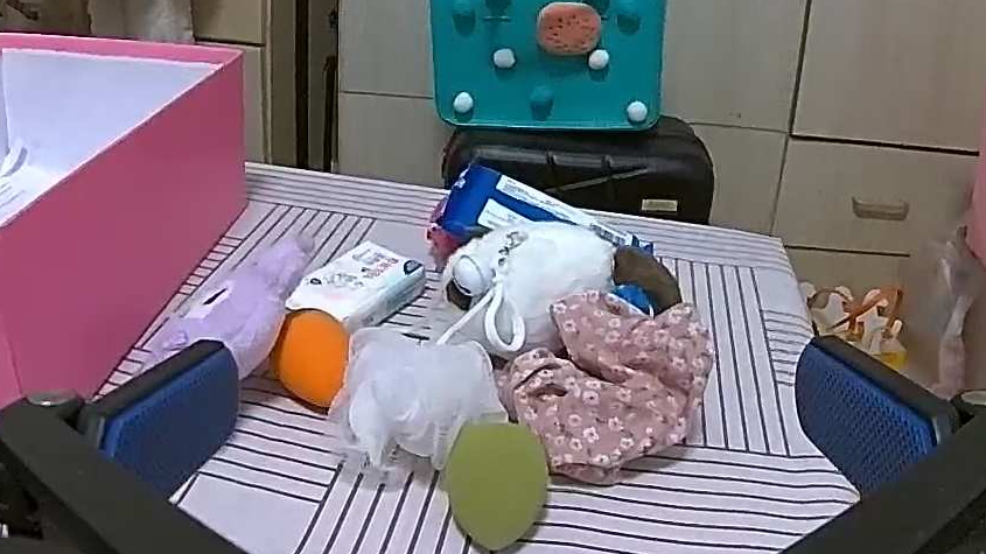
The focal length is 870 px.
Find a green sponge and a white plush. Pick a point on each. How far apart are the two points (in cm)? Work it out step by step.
Green sponge: pixel (495, 472), depth ≈ 31.3 cm
White plush: pixel (539, 272), depth ≈ 41.3 cm
Gap across the image ≈ 6.7 cm
Depth gap = 41.3 - 31.3 = 10.0 cm
Total distance = √(gap across the image² + depth gap²) = √(6.7² + 10.0²) = 12.0 cm
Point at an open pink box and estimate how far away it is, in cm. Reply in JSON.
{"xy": [61, 266], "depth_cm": 33.4}
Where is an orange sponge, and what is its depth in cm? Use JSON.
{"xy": [312, 356], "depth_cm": 37.5}
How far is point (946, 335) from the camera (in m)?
1.187
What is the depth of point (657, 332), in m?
0.355
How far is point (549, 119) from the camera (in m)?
1.141
